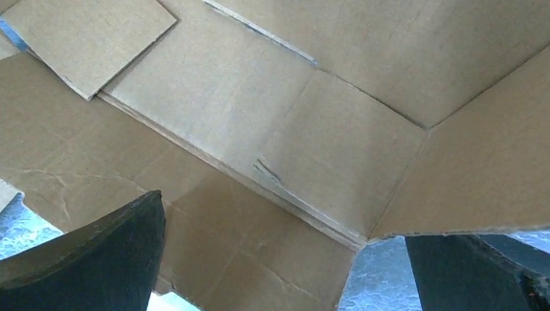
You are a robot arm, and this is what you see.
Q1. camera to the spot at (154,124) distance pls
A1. The spot at (154,124) sits 18 cm from the camera.

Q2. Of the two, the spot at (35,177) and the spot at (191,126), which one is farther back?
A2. Comparing how far the spot at (35,177) and the spot at (191,126) are from the camera, the farther is the spot at (191,126).

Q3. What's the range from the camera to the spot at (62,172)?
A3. Measured from the camera, the spot at (62,172) is 16 cm away.

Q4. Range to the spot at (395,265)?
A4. The distance from the camera to the spot at (395,265) is 18 cm.

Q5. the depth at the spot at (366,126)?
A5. The spot at (366,126) is at a depth of 17 cm.

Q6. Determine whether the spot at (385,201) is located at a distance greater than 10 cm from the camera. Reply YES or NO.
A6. YES

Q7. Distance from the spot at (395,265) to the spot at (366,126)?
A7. The segment joining the spot at (366,126) and the spot at (395,265) has a length of 6 cm.

